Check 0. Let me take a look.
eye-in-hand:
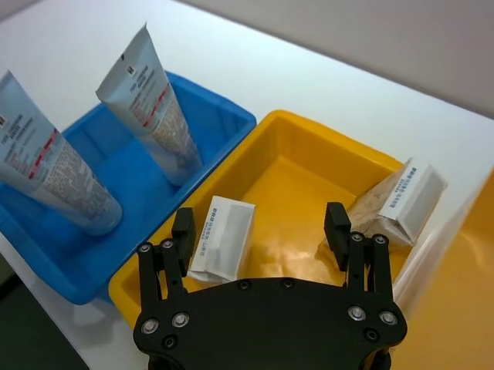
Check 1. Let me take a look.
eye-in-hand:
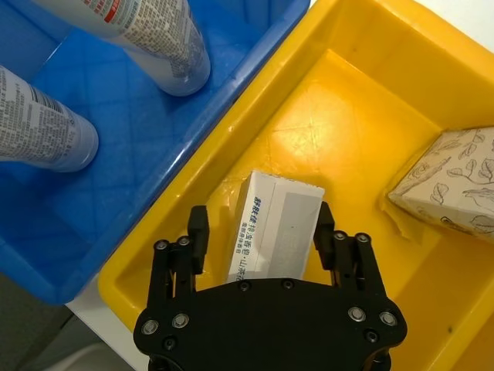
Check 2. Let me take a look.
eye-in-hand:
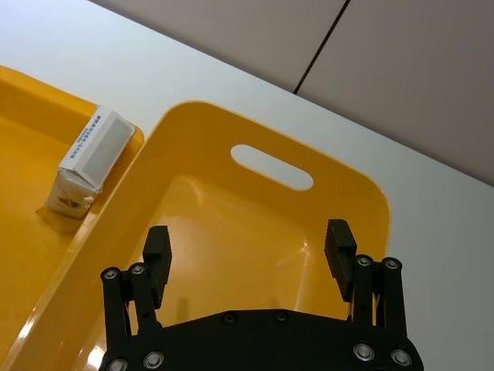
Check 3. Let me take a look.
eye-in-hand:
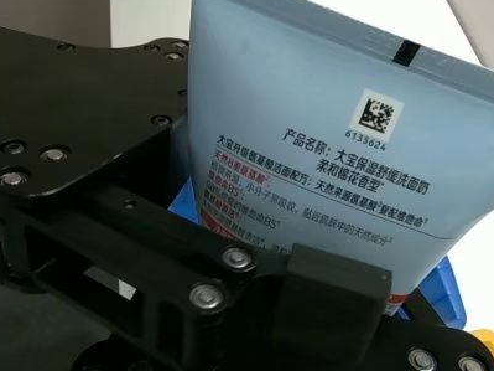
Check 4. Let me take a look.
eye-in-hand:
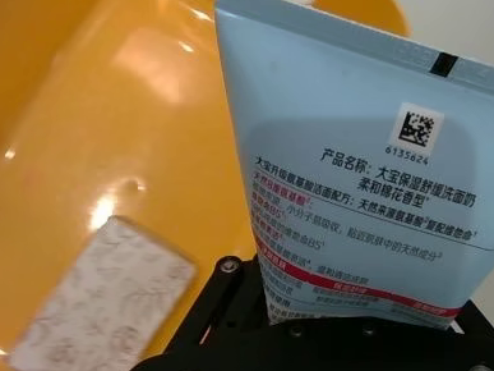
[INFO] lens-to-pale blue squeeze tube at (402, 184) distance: 9 centimetres
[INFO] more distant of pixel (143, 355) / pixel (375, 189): pixel (143, 355)
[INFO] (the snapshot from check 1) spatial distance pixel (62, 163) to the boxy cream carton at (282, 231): 17 centimetres
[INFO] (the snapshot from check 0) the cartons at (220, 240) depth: 21 centimetres
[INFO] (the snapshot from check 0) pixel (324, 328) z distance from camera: 10 centimetres
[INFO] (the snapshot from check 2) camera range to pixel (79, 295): 24 centimetres
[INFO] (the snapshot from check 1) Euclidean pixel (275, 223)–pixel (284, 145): 12 centimetres
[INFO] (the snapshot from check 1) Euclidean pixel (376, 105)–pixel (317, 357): 19 centimetres
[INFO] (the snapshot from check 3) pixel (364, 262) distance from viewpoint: 10 centimetres
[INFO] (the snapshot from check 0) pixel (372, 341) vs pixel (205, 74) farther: pixel (205, 74)
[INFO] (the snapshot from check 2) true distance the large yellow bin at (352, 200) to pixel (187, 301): 17 centimetres
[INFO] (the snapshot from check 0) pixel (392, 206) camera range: 21 centimetres
